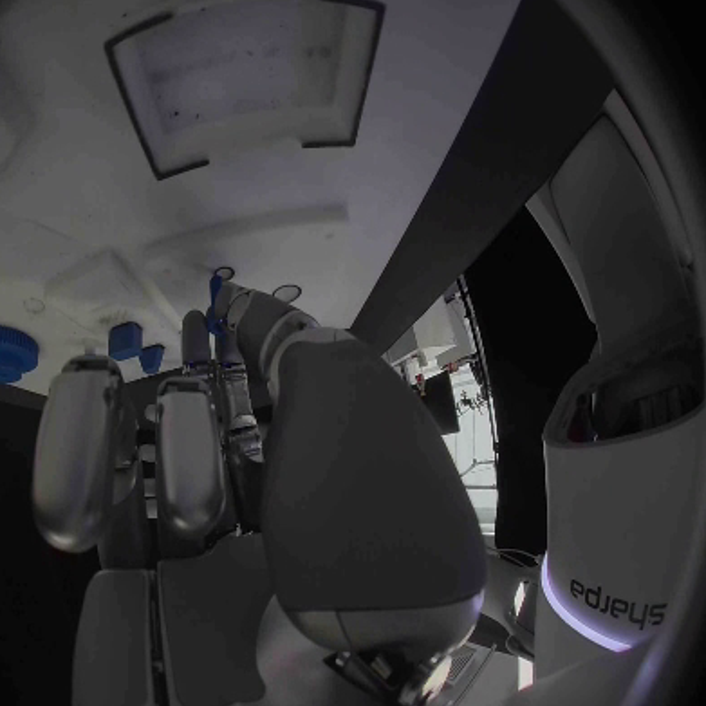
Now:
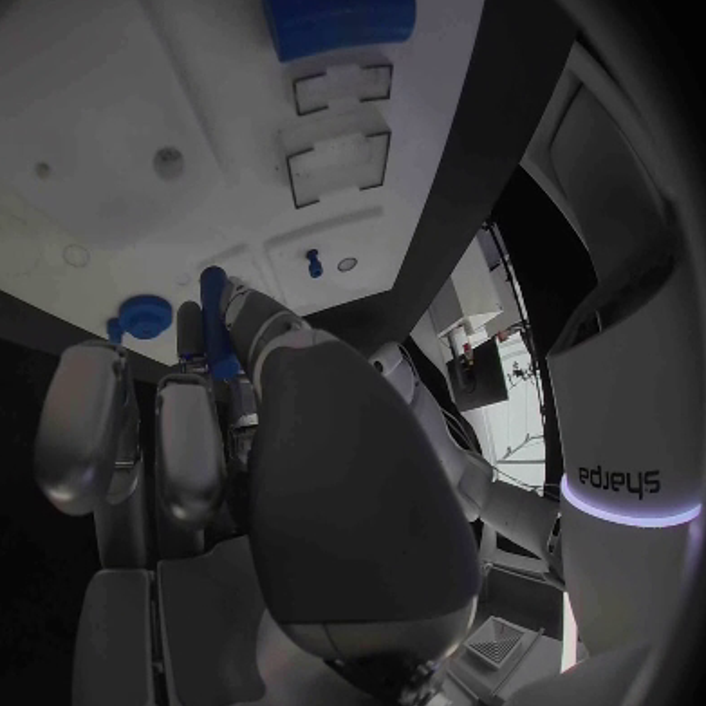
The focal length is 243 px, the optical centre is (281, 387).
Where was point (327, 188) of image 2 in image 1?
[230, 138]
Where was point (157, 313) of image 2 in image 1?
[16, 351]
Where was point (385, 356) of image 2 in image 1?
hidden
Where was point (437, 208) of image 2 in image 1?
[431, 225]
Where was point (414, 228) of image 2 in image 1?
[392, 250]
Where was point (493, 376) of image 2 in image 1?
[445, 408]
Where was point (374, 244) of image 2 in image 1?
[330, 267]
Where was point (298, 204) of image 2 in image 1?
[167, 174]
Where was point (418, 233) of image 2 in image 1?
[395, 259]
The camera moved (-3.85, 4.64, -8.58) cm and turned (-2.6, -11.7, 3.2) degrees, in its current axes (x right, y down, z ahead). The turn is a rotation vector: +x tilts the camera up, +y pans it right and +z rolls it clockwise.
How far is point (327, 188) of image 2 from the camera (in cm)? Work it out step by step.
Match in image 1: (230, 138)
Lens distortion: too large to triangulate
Depth ≈ 14.3 cm
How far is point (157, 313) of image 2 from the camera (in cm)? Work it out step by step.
Match in image 1: (16, 351)
Lens distortion: too large to triangulate
Depth ≈ 23.5 cm
